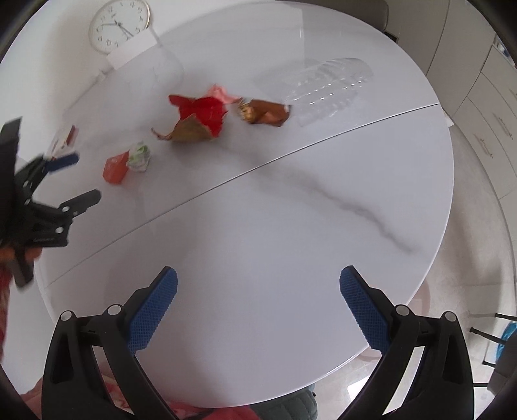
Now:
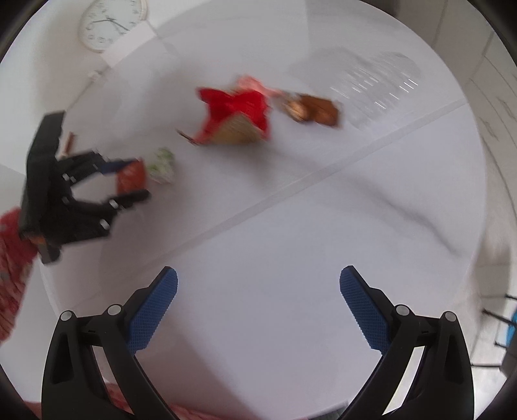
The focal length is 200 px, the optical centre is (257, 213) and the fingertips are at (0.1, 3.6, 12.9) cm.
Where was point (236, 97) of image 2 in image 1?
[194, 103]
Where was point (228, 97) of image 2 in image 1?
[189, 103]
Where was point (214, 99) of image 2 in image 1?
[180, 104]
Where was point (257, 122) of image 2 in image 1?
[210, 124]
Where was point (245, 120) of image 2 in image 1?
[194, 120]
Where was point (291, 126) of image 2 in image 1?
[244, 127]
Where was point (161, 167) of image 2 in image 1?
[137, 158]
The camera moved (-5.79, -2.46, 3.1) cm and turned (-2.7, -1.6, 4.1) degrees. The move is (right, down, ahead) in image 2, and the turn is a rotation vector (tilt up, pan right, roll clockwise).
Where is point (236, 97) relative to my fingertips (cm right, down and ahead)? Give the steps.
In image 1: (194, 103)
Lens distortion: too large to triangulate
Estimated depth ≈ 18.9 cm
Right of the camera ≈ -2.3 cm
Down from the camera ≈ -12.5 cm
Offset = (right, down, depth) - fingertips = (-2.3, -12.5, 18.9) - (0.1, 3.6, 12.9) = (-2.4, -16.1, 6.0) cm
Would the fingertips close on that exact spot? no
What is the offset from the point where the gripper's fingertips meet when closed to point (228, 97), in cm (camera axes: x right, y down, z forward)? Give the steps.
In image 1: (189, 103)
Lens distortion: too large to triangulate
Estimated depth ≈ 18.6 cm
Right of the camera ≈ -3.1 cm
Down from the camera ≈ -12.4 cm
Offset = (right, down, depth) - fingertips = (-3.1, -12.4, 18.6) - (0.1, 3.6, 12.9) = (-3.2, -16.0, 5.7) cm
Would the fingertips close on that exact spot? no
